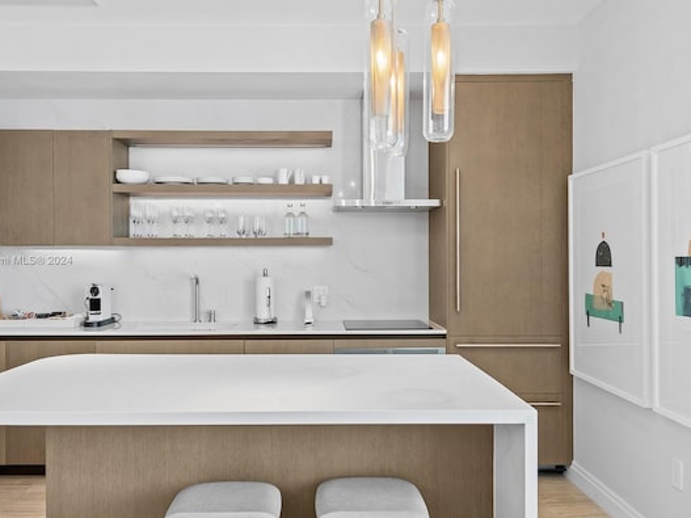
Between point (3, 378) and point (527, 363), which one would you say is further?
point (527, 363)

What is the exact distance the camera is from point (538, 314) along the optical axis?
3.90 meters

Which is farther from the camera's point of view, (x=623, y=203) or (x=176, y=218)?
(x=176, y=218)

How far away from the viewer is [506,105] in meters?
3.91

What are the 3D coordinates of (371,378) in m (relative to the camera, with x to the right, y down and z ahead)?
(0.09, 0.42, 2.25)

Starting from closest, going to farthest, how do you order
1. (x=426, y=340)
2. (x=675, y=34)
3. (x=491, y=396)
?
(x=491, y=396) < (x=675, y=34) < (x=426, y=340)

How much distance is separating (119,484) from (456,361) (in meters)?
1.34

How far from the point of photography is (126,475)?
85.0 inches

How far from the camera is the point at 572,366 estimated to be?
3786 millimetres

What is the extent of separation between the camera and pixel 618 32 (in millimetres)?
3317

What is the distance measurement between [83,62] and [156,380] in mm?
2384

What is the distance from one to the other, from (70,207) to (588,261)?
321 cm

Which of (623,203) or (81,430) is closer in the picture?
(81,430)

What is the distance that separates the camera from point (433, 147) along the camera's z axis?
426cm

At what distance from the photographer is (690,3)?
265 centimetres

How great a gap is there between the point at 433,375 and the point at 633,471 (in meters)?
1.49

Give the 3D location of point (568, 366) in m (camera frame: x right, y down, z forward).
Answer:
(1.34, 0.65, 3.90)

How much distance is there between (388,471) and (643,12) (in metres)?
2.41

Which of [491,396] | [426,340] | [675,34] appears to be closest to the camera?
[491,396]

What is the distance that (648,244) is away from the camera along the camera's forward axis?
2.88 meters

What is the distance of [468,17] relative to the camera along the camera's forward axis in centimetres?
373

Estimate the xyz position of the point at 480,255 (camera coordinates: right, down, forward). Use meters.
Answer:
(0.82, -0.02, 3.90)

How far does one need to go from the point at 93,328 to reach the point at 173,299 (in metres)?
0.61
